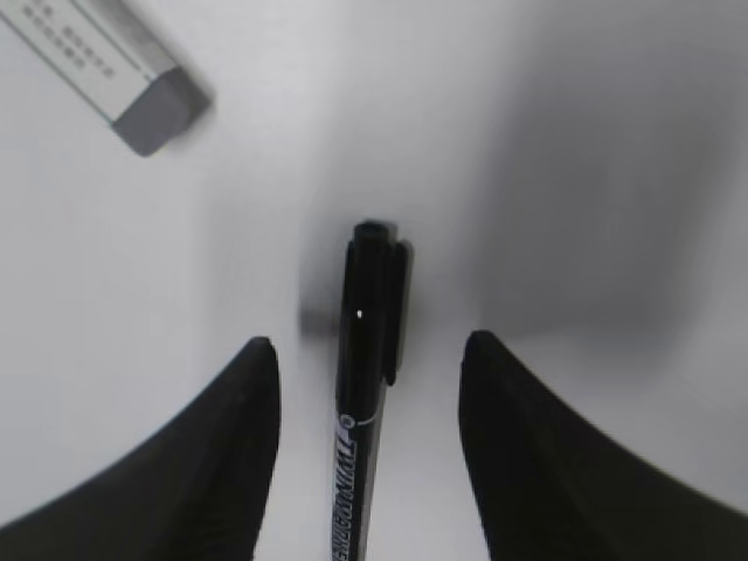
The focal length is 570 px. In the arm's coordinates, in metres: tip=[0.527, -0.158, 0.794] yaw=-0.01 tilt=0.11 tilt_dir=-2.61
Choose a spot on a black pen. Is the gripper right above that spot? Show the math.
Black pen: at (364, 397)
Going straight down, the gripper lands at: (373, 355)
Offset right in the picture ≈ -0.003 m
Offset up in the picture ≈ -0.013 m
Picture right, in the arm's axes = (cos(yaw), sin(yaw)) = (cos(-0.01), sin(-0.01)) = (1.000, -0.010)
Picture up, in the arm's axes = (-sin(yaw), cos(yaw)) = (0.010, 1.000)
Move = offset right × picture right + offset up × picture up = -0.003 × (1.000, -0.010) + (-0.013) × (0.010, 1.000) = (-0.003, -0.013) m
Goal = tip + move = (0.527, -0.158) + (-0.003, -0.013) = (0.524, -0.171) m
Length of the move = √((-0.003)² + (-0.013)²) = 0.013 m
Lined up (within 0.02 m)? 0.013 < 0.02, so yes
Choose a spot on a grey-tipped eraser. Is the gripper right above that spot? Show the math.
Grey-tipped eraser: at (111, 70)
Going straight down, the gripper lands at: (373, 355)
Offset right in the picture ≈ -0.048 m
Offset up in the picture ≈ 0.060 m
Picture right, in the arm's axes = (cos(yaw), sin(yaw)) = (cos(-0.01), sin(-0.01)) = (1.000, -0.010)
Picture up, in the arm's axes = (-sin(yaw), cos(yaw)) = (0.010, 1.000)
Move = offset right × picture right + offset up × picture up = -0.048 × (1.000, -0.010) + 0.060 × (0.010, 1.000) = (-0.047, 0.060) m
Goal = tip + move = (0.527, -0.158) + (-0.047, 0.060) = (0.480, -0.098) m
Length of the move = √((-0.047)² + 0.060²) = 0.076 m
Lined up (within 0.02 m)? 0.076 ≥ 0.02, so no
